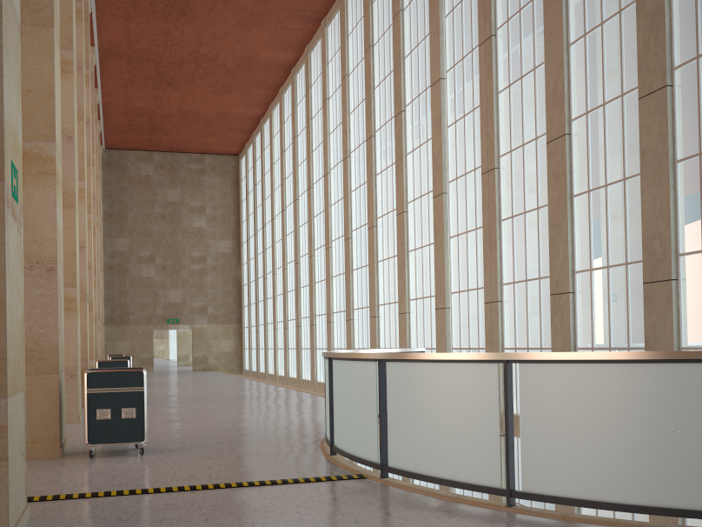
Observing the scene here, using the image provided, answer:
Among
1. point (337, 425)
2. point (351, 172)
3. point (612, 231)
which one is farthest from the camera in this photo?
point (351, 172)

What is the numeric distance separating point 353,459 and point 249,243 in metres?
47.9

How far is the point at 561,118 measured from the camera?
1756cm

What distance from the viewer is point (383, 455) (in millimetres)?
10511

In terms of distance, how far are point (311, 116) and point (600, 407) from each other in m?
33.7

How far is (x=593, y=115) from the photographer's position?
16.6 metres

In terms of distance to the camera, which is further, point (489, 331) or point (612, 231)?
point (489, 331)

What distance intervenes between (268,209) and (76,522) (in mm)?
44078

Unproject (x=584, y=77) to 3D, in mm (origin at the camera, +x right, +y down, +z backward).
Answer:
(5012, -3962, -17029)

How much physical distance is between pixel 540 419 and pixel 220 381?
115ft

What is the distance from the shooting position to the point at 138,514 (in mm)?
8548

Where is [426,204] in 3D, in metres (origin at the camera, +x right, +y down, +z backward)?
(2.45, -1.89, -25.39)

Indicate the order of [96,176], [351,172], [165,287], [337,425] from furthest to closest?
[165,287] → [96,176] → [351,172] → [337,425]

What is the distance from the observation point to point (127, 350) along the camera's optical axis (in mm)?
59017

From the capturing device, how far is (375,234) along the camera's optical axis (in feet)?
98.3

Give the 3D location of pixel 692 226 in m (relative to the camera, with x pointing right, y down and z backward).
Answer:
(5.99, -0.64, -13.68)

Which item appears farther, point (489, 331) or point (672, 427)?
point (489, 331)

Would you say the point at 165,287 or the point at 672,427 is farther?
the point at 165,287

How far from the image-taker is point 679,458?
7.50 meters

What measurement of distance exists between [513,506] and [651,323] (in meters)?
7.15

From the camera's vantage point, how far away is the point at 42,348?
1344 centimetres

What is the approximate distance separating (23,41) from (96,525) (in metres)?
9.46

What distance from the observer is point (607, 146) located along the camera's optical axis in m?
16.1
